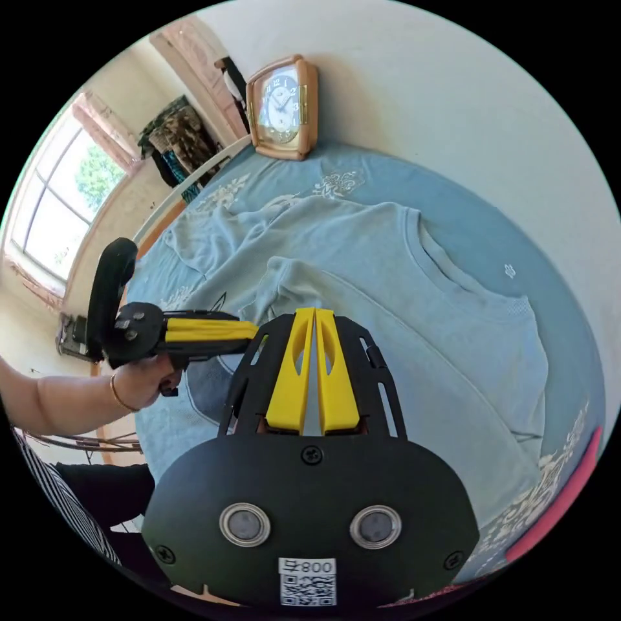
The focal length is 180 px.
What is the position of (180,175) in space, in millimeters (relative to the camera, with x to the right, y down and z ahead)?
(-1599, -1675, 1422)

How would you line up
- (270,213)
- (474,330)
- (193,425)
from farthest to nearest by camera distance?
(270,213), (193,425), (474,330)

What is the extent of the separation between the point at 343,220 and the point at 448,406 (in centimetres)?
38.6

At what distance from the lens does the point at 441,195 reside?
292 millimetres

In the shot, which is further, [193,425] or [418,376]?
[193,425]

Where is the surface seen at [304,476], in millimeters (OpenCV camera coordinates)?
(-3, 46, 39)

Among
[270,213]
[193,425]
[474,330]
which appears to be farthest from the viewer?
[270,213]

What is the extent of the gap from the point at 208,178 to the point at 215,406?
227.5cm

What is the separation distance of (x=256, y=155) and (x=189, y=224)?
448 mm

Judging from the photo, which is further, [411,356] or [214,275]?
[214,275]

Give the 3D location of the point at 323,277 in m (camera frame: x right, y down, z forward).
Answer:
(0.019, -0.069, 0.321)

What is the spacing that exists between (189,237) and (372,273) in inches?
26.14

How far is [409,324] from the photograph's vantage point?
0.252 m

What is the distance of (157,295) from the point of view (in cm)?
49.6

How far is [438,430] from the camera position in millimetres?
191

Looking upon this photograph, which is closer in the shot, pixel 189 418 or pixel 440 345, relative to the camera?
pixel 440 345

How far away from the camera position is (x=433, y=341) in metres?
0.233

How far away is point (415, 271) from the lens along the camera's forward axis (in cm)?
27.0

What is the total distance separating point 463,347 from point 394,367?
114 mm

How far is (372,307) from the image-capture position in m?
0.278

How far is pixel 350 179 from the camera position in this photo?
0.386m

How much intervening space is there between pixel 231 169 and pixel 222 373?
91.7 cm

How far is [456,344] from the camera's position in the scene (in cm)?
21.8
